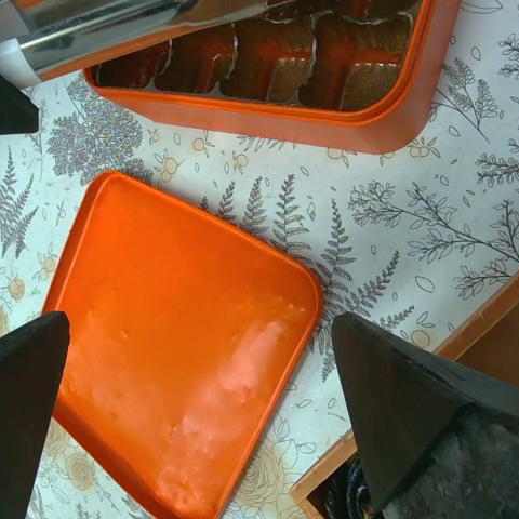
how far do the fingers have to go forward to get to the orange box located at (371, 130)
Report lengths in inches.
Answer: 3.6 in
How far sideways must you move the gripper to be aligned with the orange box located at (371, 130)? Report lengths in inches.
Answer: 2.9 in right
Tell me the sideways distance I'd have to cover to line up with the orange lid located at (189, 303). Report lengths in inches.
Answer: 0.3 in left
What's the remaining forward stroke to the orange lid located at (189, 303)? Report lengths in inches.
Answer: 3.5 in
